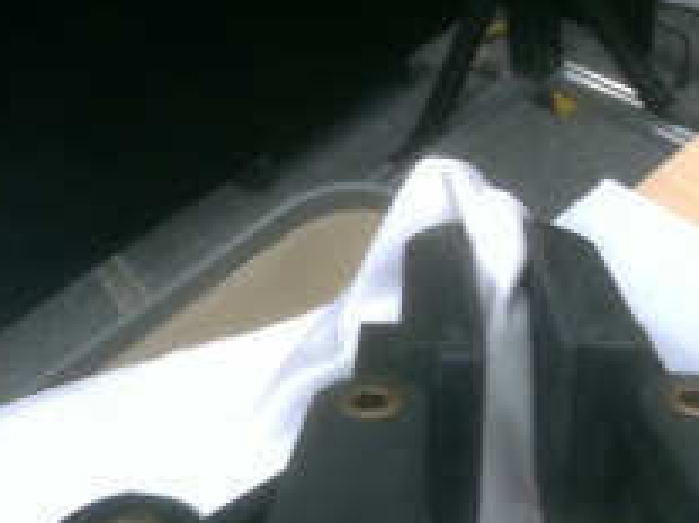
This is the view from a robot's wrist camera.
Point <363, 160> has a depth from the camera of 147.8 cm.
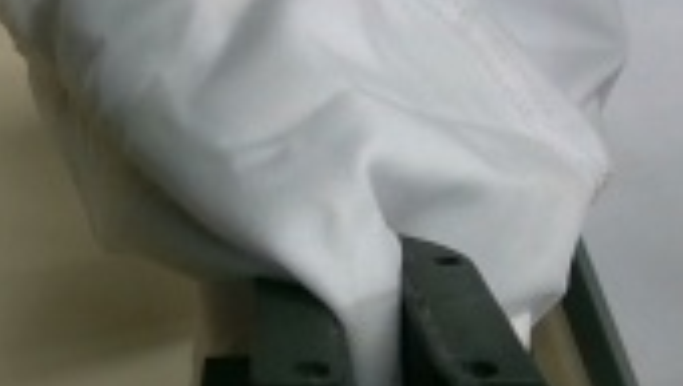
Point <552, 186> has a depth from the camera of 13.0 cm.
